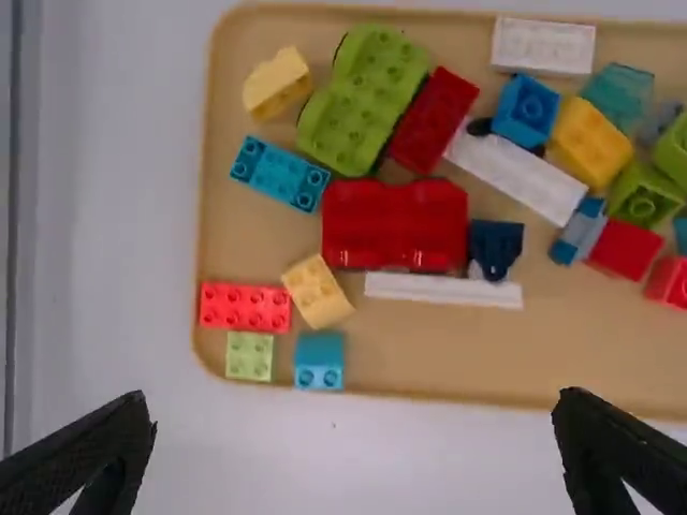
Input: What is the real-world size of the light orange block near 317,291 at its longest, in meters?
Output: I'd guess 0.050 meters.
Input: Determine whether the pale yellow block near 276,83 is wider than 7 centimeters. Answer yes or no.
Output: no
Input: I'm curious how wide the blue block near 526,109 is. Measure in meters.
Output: Around 0.038 meters across.
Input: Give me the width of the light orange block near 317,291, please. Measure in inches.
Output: The light orange block near 317,291: about 1.3 inches.
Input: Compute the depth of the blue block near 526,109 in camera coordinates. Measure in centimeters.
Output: I'd say 26.3 centimeters.
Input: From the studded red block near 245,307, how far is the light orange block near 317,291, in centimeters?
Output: I'd say 5.3 centimeters.
